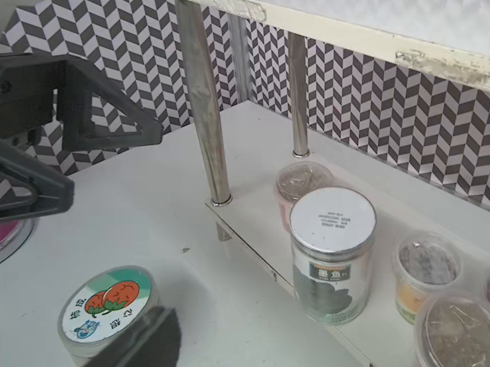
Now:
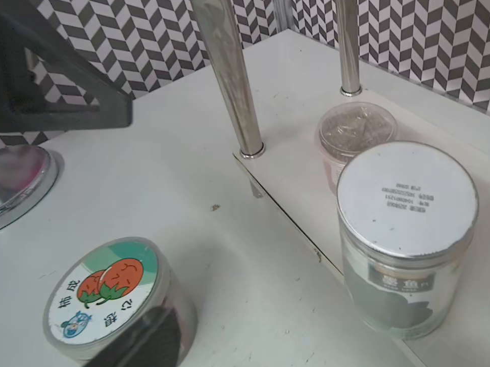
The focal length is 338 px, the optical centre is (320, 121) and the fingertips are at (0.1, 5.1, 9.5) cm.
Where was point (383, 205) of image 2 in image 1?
[319, 224]
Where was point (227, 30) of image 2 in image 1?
[210, 108]
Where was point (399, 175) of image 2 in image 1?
[329, 207]
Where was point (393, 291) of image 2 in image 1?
[325, 281]
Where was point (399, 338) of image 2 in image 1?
[331, 324]
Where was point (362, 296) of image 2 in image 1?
[306, 293]
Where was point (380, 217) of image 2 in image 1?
[317, 231]
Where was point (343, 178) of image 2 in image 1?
[293, 210]
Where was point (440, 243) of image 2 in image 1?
[353, 244]
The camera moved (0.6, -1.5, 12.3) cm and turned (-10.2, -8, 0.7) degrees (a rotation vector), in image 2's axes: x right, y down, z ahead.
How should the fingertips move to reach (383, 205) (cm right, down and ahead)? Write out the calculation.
In image 1: (319, 224)
Lens distortion: small, but non-square pixels can throw off triangulation
Depth ≈ 20.3 cm
Right of the camera ≈ 3.8 cm
Down from the camera ≈ 4.7 cm
From the fingertips = (right, down, depth) - fingertips = (3.8, 4.7, 20.3) - (0.1, 5.1, 9.5) = (3.7, -0.4, 10.8) cm
Would the fingertips close on that exact spot? no
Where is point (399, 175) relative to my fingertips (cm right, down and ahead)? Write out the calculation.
In image 1: (329, 207)
Lens distortion: small, but non-square pixels can throw off triangulation
Depth ≈ 21.9 cm
Right of the camera ≈ 5.1 cm
Down from the camera ≈ 3.2 cm
From the fingertips = (right, down, depth) - fingertips = (5.1, 3.2, 21.9) - (0.1, 5.1, 9.5) = (5.0, -1.9, 12.4) cm
Would the fingertips close on that exact spot? no
